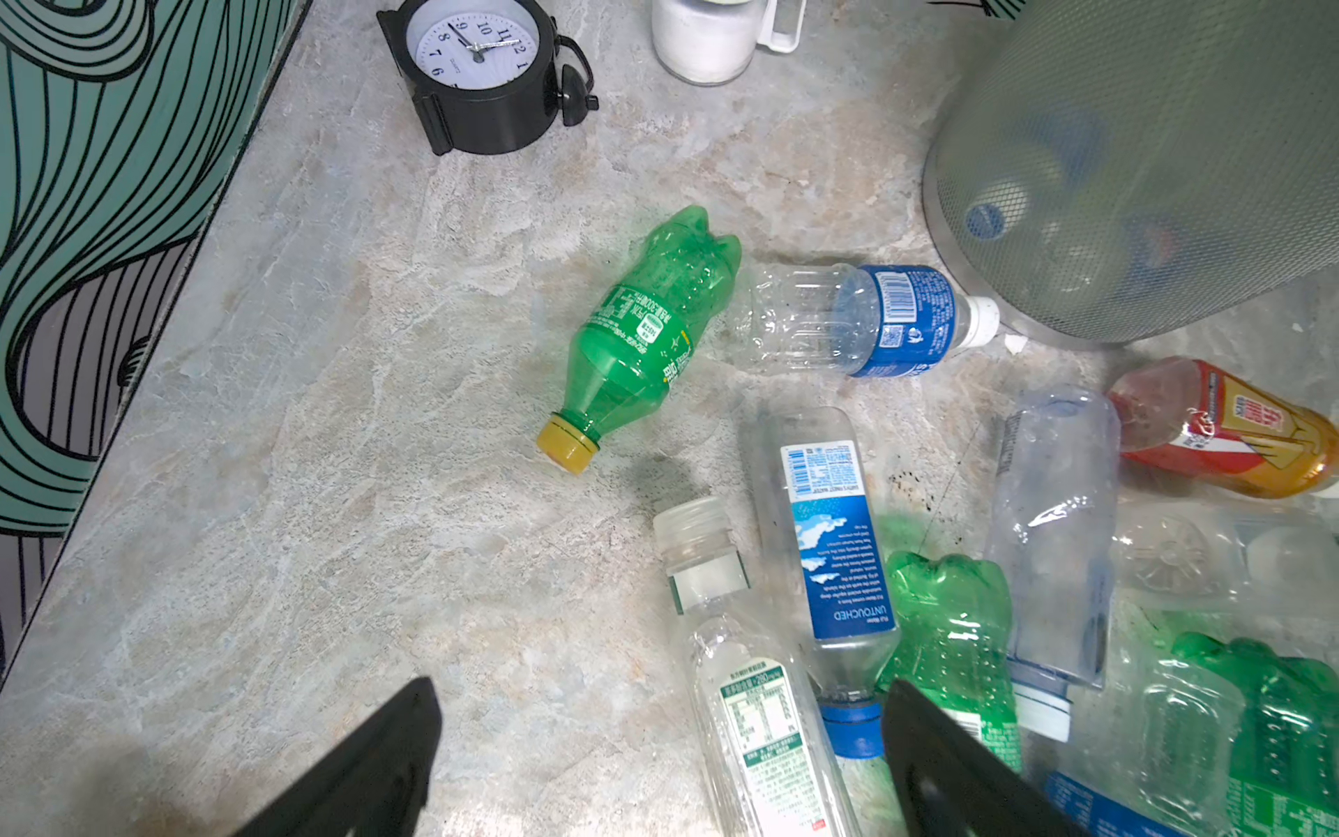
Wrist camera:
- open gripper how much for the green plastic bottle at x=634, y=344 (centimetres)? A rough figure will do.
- I'd say 6 cm.
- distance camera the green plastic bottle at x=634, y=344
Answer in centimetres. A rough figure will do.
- That's 25 cm.
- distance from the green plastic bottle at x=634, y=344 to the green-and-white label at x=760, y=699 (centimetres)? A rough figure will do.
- ~17 cm
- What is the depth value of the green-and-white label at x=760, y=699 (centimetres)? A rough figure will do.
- About 21 cm from the camera.
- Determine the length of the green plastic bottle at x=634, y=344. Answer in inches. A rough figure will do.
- Around 6 in long.
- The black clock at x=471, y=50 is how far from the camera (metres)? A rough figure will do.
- Somewhere near 0.31 m.
